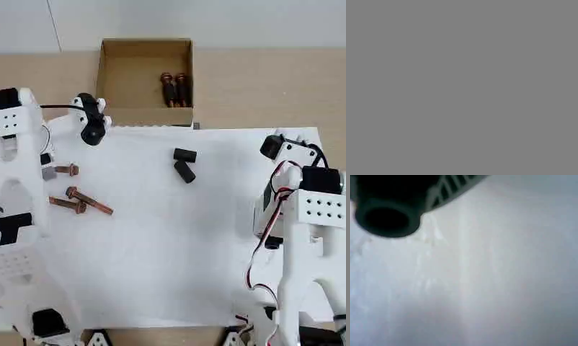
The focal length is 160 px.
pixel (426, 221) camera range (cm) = 17.8
